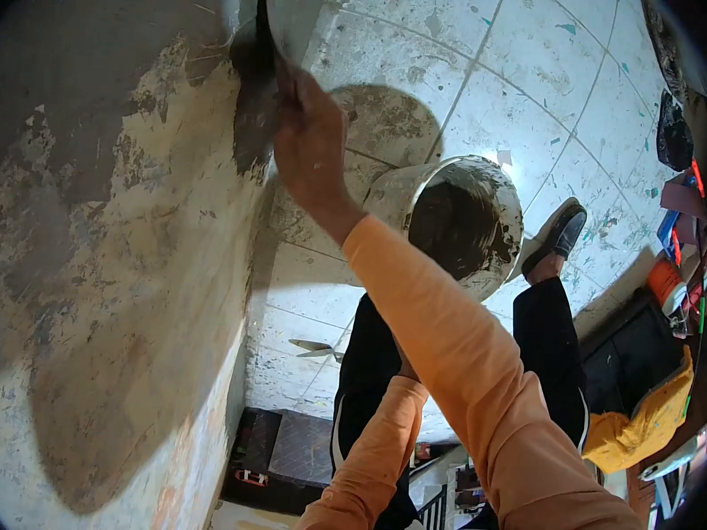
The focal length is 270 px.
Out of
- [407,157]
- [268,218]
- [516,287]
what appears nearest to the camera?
[407,157]

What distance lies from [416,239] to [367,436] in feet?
1.408

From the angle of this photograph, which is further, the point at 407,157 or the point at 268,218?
the point at 268,218

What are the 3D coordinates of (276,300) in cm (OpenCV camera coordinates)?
(-26.0, 12.2, 89.4)

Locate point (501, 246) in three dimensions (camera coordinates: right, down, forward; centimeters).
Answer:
(27.3, -3.6, 44.9)

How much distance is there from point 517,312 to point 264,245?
0.733 meters

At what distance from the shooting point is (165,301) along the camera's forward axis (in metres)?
0.237

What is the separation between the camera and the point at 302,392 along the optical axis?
4.599 feet

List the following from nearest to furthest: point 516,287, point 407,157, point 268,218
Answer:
point 407,157, point 268,218, point 516,287

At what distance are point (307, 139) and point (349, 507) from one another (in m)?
0.428

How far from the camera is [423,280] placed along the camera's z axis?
23.0 cm

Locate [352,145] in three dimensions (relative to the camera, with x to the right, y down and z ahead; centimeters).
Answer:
(0.1, -25.9, 55.0)

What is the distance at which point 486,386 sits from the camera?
0.202 meters

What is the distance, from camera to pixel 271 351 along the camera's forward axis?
1.146 m

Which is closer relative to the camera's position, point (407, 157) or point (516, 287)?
point (407, 157)

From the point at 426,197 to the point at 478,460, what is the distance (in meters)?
0.516

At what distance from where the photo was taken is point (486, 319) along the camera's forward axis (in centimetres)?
21.9

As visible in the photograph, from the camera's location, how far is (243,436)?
1.565 metres

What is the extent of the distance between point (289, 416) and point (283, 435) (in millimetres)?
149

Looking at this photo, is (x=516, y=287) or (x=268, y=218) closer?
(x=268, y=218)

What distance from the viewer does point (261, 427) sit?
1.616 metres

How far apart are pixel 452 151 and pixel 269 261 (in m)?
0.575

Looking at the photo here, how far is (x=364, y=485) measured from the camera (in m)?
0.273
